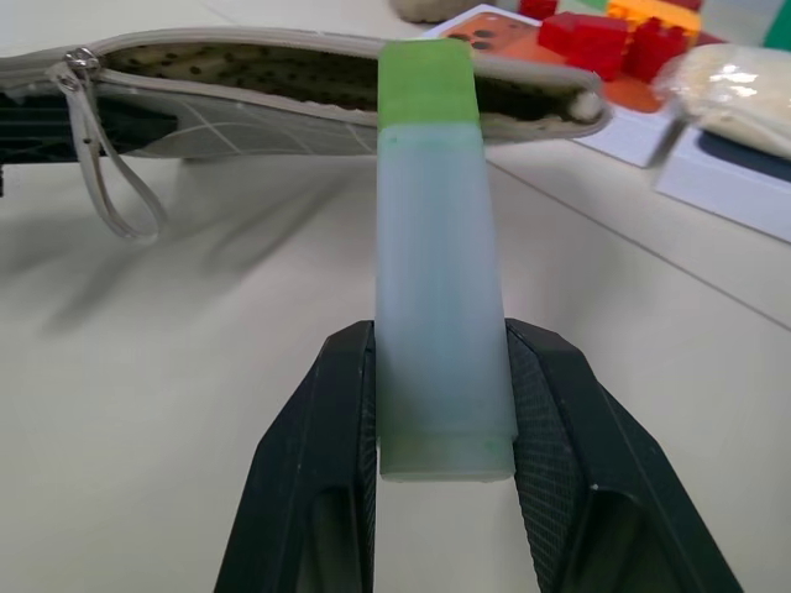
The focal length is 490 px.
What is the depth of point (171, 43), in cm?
15.3
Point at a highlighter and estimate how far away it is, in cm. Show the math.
Location: (435, 253)
Edge pixels: (378, 260), (496, 260)
Apparent size = 496 - 378 = 118 px
Actual size ≈ 2.3 cm
Depth = focal length · actual size / apparent size = 490 · 2.3 / 118 = 9.6 cm
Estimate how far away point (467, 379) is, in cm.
8.3
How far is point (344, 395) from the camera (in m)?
0.068
